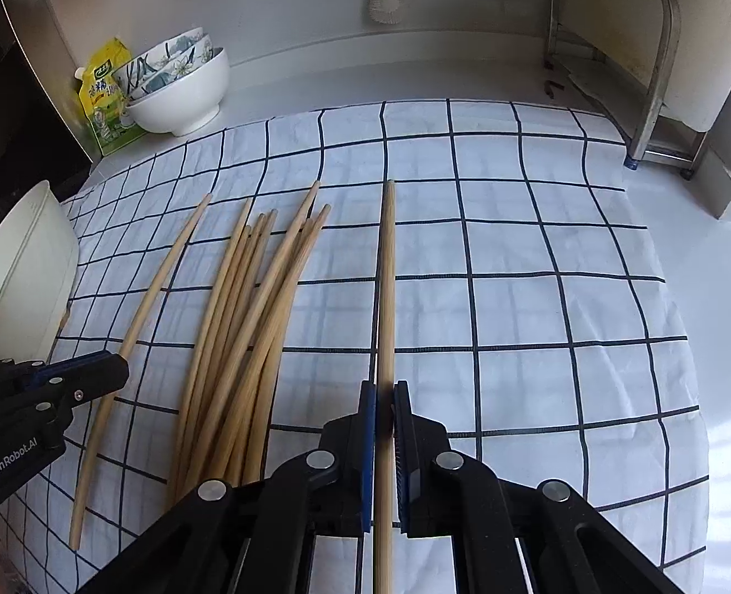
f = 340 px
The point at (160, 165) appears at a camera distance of 0.276 m.
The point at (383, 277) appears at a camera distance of 0.150 m.
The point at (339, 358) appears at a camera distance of 0.158 m.
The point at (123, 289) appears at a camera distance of 0.213 m.
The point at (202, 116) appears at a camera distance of 0.325 m.
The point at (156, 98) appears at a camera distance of 0.262 m.
